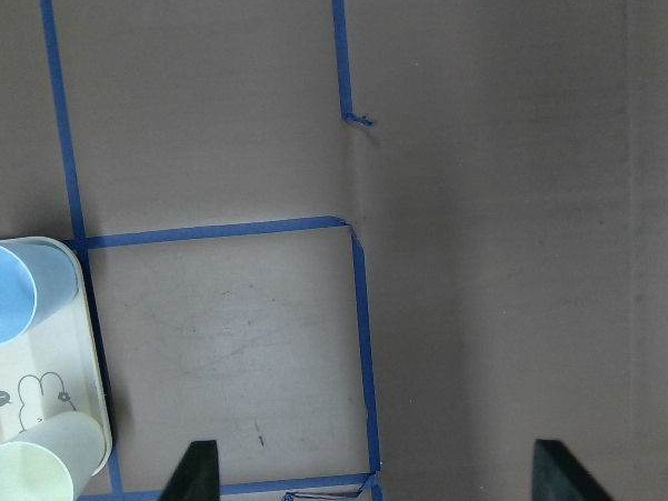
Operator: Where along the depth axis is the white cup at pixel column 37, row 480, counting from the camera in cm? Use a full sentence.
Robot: In this image, the depth of the white cup at pixel column 37, row 480 is roughly 44.6 centimetres.
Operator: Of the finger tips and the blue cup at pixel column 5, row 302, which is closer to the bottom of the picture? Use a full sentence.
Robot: The finger tips are nearer the bottom of the picture than the blue cup at pixel column 5, row 302.
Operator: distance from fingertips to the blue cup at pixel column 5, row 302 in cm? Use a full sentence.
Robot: From the end effector fingertips to the blue cup at pixel column 5, row 302 it is 39.7 centimetres.
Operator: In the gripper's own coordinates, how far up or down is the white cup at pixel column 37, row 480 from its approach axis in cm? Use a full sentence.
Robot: On the wrist cam picture, the white cup at pixel column 37, row 480 is away from where the fingers aim, vertically, by 16.1 centimetres down.
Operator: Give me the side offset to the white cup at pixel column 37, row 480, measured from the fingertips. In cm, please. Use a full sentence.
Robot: The side-to-side move that centers the gripper on the white cup at pixel column 37, row 480 is 27.8 centimetres left.
